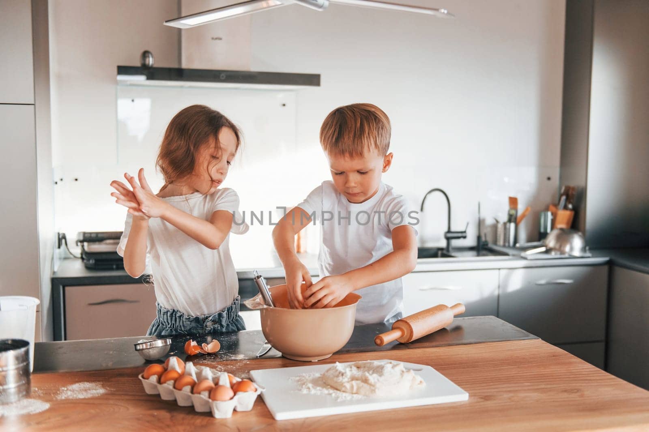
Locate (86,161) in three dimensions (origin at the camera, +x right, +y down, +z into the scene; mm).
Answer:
(-1097, -251, 2635)

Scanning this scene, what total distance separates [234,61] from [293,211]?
1234mm

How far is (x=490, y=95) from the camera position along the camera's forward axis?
3072 millimetres

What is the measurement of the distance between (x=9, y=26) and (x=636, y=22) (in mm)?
2959

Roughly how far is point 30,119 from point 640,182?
9.82ft

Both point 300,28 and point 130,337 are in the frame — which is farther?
point 300,28

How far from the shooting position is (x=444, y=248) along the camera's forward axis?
9.88ft

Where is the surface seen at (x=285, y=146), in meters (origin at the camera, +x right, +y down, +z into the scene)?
(-0.19, -0.34, 2.80)

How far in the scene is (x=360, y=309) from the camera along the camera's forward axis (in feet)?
5.32

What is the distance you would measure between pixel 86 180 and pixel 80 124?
256 mm

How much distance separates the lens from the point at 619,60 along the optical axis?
3.02m

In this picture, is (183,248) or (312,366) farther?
(183,248)

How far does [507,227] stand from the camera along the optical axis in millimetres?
3035

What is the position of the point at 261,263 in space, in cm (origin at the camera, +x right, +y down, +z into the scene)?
(-29, 22, 262)

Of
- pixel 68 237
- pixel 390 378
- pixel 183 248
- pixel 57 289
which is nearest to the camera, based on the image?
pixel 390 378

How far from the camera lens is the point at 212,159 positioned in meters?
1.46

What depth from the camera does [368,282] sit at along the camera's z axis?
1292 mm

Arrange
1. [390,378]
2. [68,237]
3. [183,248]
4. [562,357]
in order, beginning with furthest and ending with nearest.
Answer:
[68,237] → [183,248] → [562,357] → [390,378]

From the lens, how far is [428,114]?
9.84 feet

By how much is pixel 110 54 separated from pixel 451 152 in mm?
1757

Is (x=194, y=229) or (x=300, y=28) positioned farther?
(x=300, y=28)

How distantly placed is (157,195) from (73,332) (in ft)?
3.71

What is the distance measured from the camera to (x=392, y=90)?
9.66 feet
